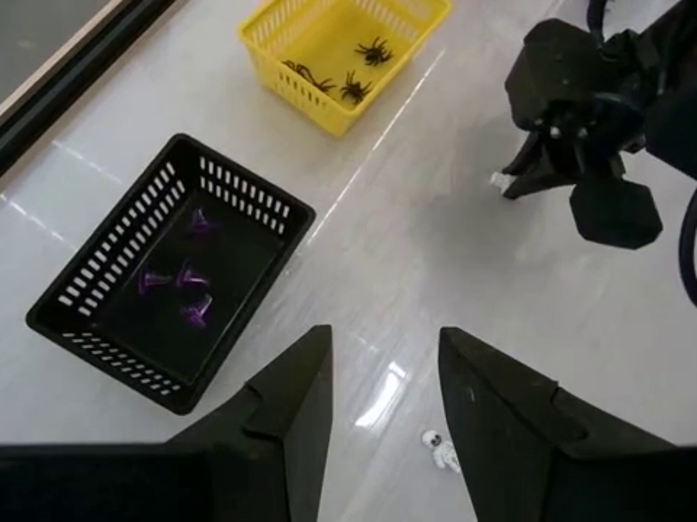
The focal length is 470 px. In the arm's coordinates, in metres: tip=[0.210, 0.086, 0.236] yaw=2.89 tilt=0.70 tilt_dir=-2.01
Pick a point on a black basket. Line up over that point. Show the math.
Black basket: at (148, 303)
Spot straight below the gripper: (308, 401)
Gap right in the picture ≈ -0.116 m
Gap up in the picture ≈ 0.065 m
Picture right, in the arm's axes = (cos(yaw), sin(yaw)) = (cos(2.89), sin(2.89)) = (-0.969, 0.249)
Picture up, in the arm's axes = (-sin(yaw), cos(yaw)) = (-0.249, -0.969)
Move = gap right × picture right + gap up × picture up = -0.116 × (-0.969, 0.249) + 0.065 × (-0.249, -0.969) = (0.096, -0.092) m
New position = tip + move = (0.210, 0.086) + (0.096, -0.092) = (0.306, -0.006) m
Length of the move = √(0.096² + (-0.092)²) = 0.133 m
Already lined up (within 0.02 m)? 0.133 ≥ 0.02, so no
